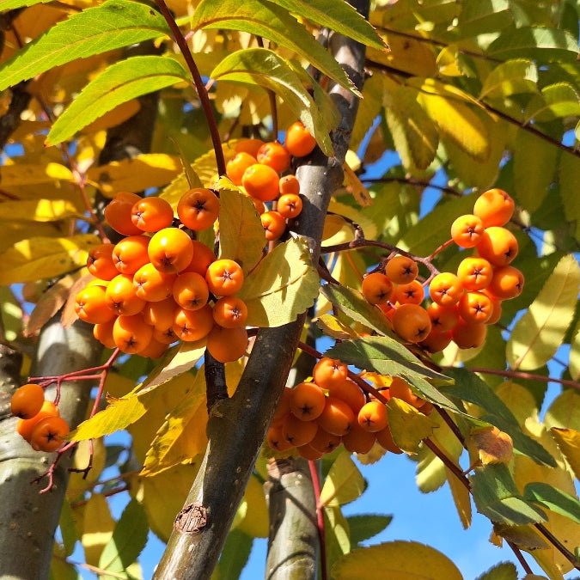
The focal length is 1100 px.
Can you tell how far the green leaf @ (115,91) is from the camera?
Roughly 271 mm.
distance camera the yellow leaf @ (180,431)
279 mm.
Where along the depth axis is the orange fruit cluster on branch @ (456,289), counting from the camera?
287 mm from the camera.
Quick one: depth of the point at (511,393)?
Maybe 358 mm.
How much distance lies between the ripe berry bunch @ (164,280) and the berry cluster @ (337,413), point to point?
~59 mm
